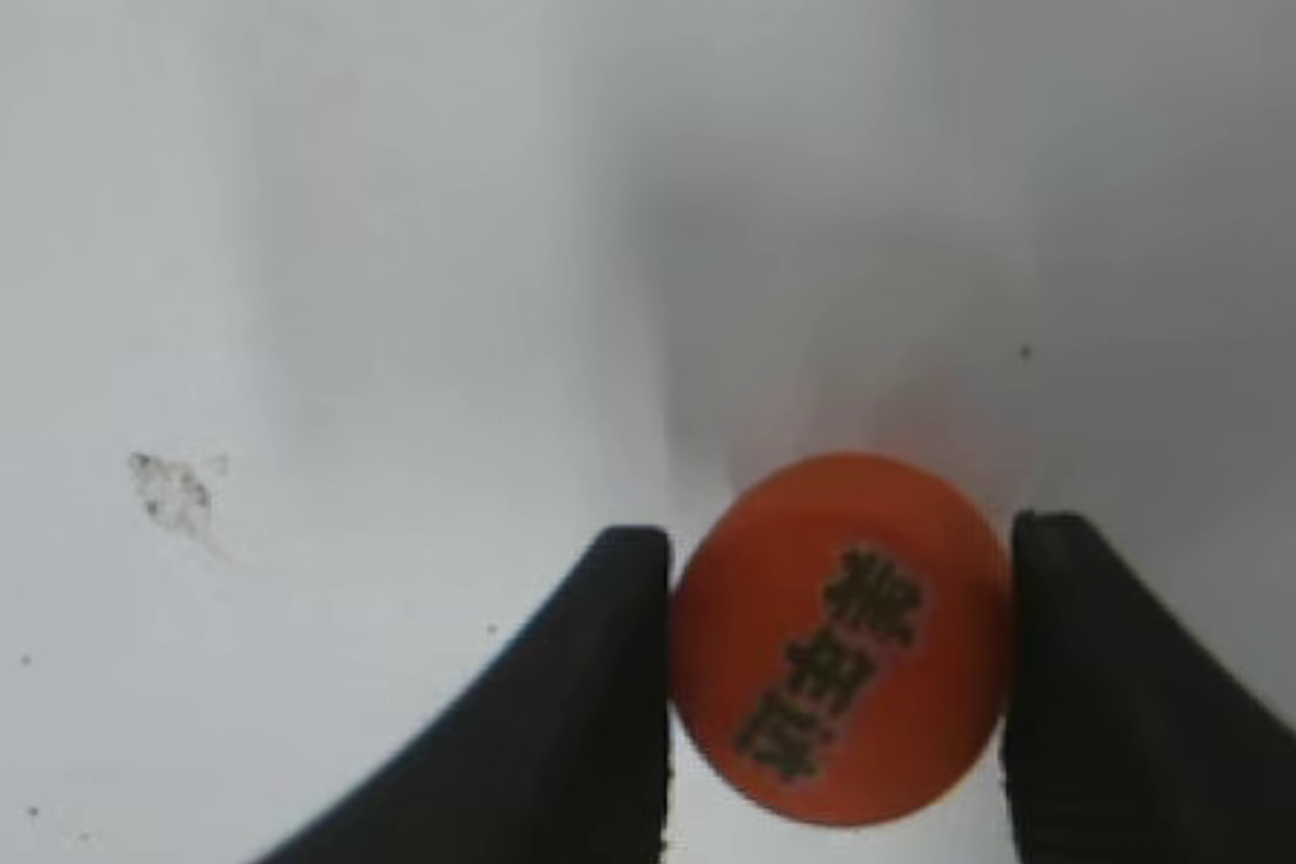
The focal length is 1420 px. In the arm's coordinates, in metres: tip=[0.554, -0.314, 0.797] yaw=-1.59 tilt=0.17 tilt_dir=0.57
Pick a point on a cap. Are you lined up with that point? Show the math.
Cap: pixel (845, 636)
Spot straight below the gripper: (842, 633)
Gap right in the picture ≈ 0.001 m
Gap up in the picture ≈ 0.004 m
Picture right, in the arm's axes = (cos(yaw), sin(yaw)) = (cos(-1.59), sin(-1.59)) = (-0.019, -1.000)
Picture up, in the arm's axes = (-sin(yaw), cos(yaw)) = (1.000, -0.019)
Move = gap right × picture right + gap up × picture up = 0.001 × (-0.019, -1.000) + 0.004 × (1.000, -0.019) = (0.004, -0.001) m
New position = tip + move = (0.554, -0.314) + (0.004, -0.001) = (0.558, -0.315) m
Distance to move = √(0.004² + (-0.001)²) = 0.004 m
Lined up (within 0.02 m)? 0.004 < 0.02, so yes
